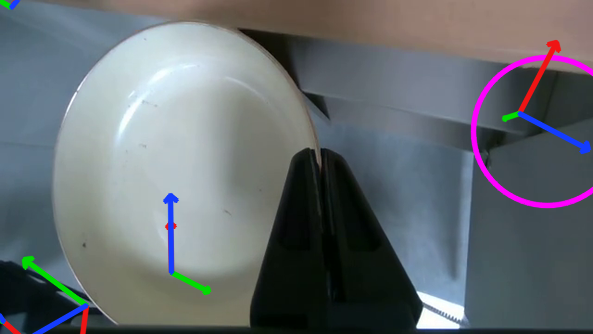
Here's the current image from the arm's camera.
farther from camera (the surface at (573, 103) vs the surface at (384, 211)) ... surface at (384, 211)
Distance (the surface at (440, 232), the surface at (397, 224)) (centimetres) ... 11.8
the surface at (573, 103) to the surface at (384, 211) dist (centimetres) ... 58.1
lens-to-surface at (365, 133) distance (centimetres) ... 87.7
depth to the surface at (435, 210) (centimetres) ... 86.2
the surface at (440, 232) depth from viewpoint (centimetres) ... 86.0
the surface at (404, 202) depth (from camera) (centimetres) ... 89.0
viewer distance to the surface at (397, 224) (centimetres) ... 90.0
